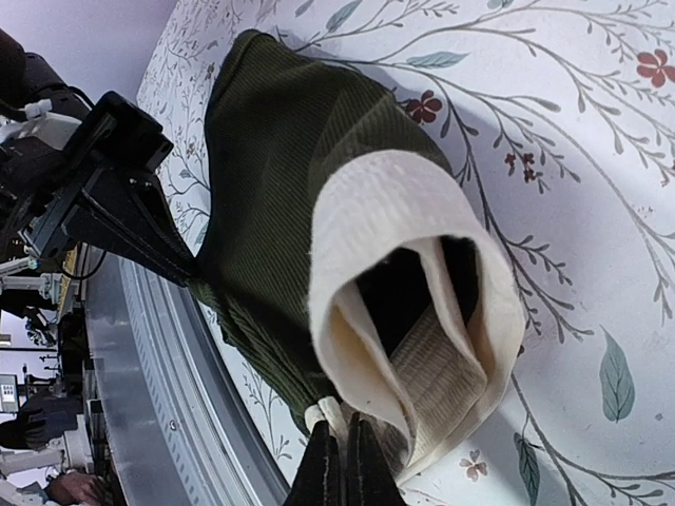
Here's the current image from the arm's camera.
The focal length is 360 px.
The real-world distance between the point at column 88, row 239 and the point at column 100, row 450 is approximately 32.6 inches.
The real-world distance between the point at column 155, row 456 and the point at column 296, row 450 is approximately 11.1 inches.
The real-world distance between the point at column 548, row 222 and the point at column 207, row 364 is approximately 9.8 inches.
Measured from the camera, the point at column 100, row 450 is 25.6 inches away.
